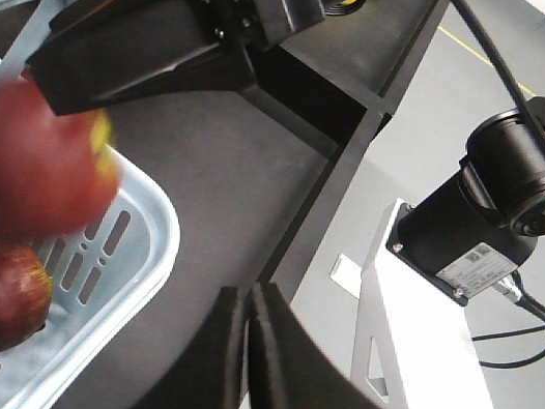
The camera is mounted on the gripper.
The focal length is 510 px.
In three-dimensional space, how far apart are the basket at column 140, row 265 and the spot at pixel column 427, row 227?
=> around 28.0 cm
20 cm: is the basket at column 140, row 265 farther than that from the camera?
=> yes
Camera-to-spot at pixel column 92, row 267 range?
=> around 34.9 cm
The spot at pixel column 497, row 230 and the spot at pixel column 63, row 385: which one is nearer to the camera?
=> the spot at pixel column 63, row 385
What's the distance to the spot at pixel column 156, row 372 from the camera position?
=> around 40.3 cm
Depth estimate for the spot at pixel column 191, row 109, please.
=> around 62.3 cm
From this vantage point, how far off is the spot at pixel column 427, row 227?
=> around 47.3 cm
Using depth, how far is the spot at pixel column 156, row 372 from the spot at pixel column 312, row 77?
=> around 43.1 cm
